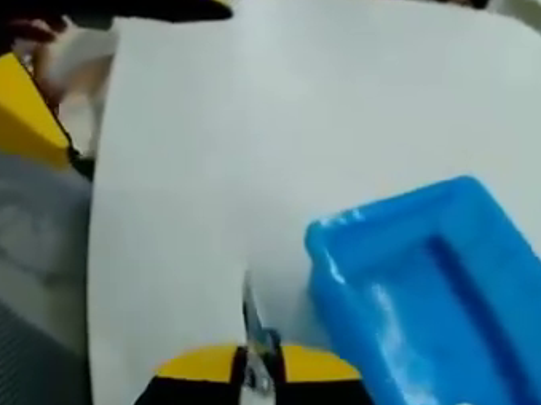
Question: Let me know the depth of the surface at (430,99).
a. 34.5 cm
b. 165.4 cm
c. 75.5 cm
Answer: a.

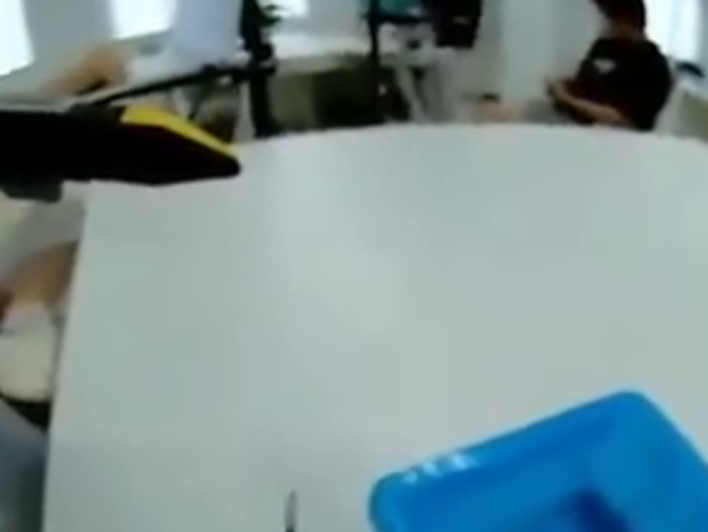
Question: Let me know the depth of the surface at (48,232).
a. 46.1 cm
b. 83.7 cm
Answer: b.

